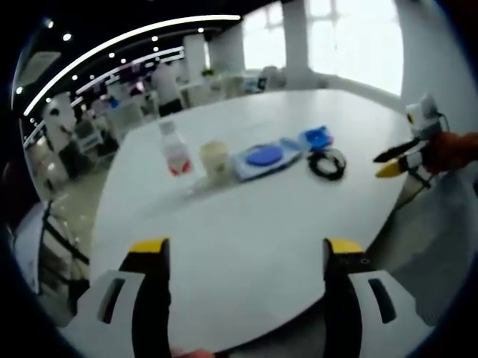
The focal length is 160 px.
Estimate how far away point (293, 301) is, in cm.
16.3
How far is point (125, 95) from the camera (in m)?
2.089
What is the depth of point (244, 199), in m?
0.327
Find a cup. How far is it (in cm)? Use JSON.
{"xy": [213, 153], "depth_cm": 33.6}
